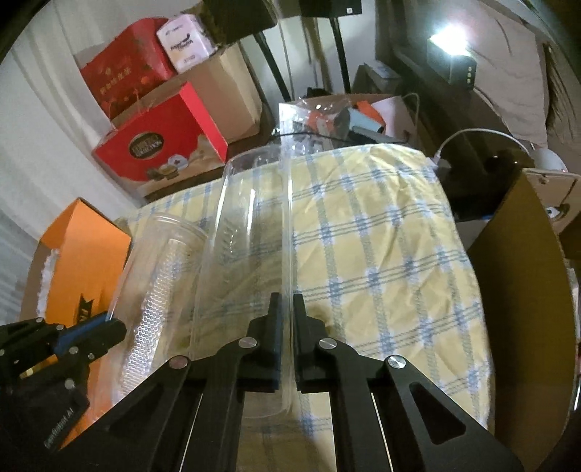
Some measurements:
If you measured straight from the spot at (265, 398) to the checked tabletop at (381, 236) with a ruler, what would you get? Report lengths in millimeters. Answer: Approximately 153 mm
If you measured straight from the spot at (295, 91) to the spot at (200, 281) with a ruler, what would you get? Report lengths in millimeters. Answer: Approximately 904 mm
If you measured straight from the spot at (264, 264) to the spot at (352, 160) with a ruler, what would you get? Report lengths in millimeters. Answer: Approximately 139 mm
